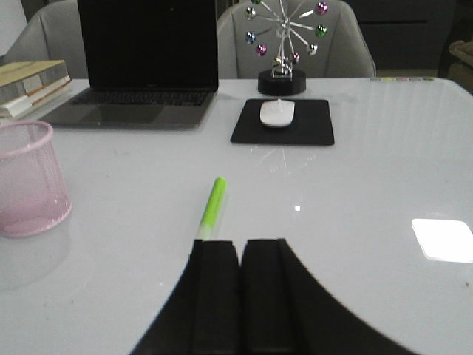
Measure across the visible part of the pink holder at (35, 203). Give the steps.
Physical span ≈ 12.7 cm
Edges: (35, 121), (35, 233)
Span in the image = 233 − 121 = 112 px
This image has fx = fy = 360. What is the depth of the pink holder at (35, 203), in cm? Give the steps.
Distance = focal length × physical span ÷ span in the image = 360 × 12.7 ÷ 112 = 40.8 cm
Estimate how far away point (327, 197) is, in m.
0.441
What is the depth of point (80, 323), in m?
0.301
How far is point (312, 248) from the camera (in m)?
0.366
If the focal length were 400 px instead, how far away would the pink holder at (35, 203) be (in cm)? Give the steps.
Distance = focal length × physical span ÷ span in the image = 400 × 12.7 ÷ 112 = 45.4 cm
